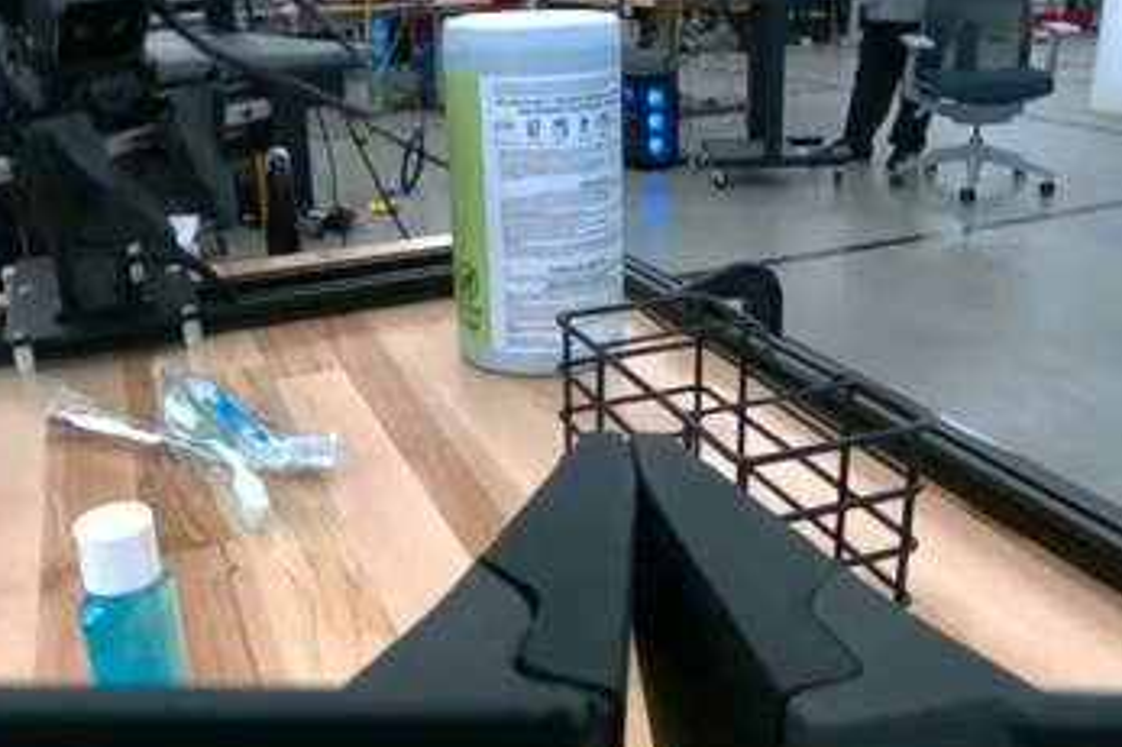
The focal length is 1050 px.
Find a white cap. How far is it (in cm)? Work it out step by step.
Pixel: (114, 561)
Endpoints: (77, 556), (156, 540)
Apparent span = sqrt((156 - 77)^2 + (556 - 540)^2) = 81 px
Actual span: about 2.1 cm
Distance = focal length * actual span / apparent span = 1050 * 2.1 / 81 = 27.2 cm
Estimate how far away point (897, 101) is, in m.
4.887
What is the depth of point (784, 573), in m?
0.072
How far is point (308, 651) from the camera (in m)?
0.396
